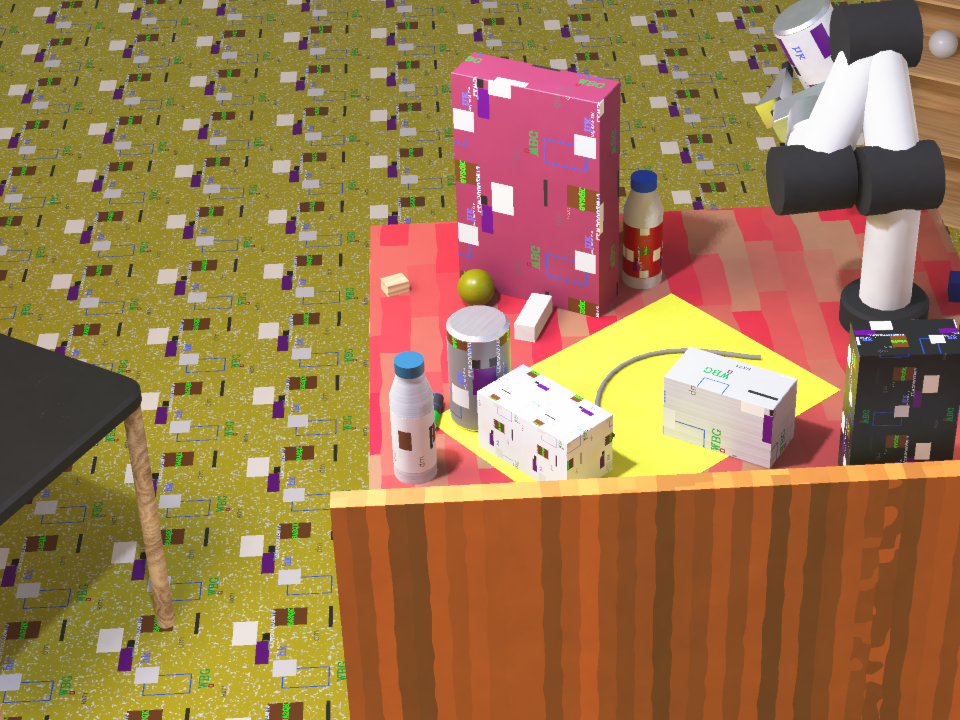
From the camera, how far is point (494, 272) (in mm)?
2324

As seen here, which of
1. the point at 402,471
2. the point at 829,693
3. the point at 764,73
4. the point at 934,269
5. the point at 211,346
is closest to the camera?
the point at 829,693

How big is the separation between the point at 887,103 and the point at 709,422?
398mm

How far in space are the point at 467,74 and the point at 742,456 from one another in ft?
1.69

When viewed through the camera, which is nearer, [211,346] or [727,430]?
[727,430]

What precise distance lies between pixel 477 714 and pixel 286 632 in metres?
1.52

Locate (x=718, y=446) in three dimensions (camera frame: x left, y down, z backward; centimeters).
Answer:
(-24.6, 8.9, -207.4)

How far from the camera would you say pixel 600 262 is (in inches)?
88.56

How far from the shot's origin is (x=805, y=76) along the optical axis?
2389mm

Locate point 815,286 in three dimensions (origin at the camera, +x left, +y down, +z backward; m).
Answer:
(-0.389, -0.085, -2.330)

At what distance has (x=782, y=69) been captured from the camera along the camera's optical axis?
7.859ft

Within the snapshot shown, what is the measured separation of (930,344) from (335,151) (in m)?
2.66

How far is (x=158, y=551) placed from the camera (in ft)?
10.17

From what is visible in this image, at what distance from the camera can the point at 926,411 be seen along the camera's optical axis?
6.392 feet

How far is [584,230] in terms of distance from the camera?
87.84 inches

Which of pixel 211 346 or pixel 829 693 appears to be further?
pixel 211 346

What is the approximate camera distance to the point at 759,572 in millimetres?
1608
